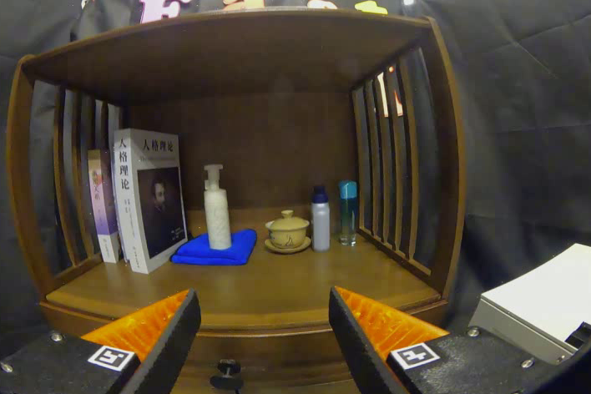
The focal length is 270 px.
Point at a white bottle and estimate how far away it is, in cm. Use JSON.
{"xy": [215, 200], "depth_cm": 49.6}
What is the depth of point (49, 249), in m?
0.74
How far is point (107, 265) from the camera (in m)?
0.42
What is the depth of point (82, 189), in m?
0.41
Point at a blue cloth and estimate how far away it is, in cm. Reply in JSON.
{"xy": [193, 252], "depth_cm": 46.0}
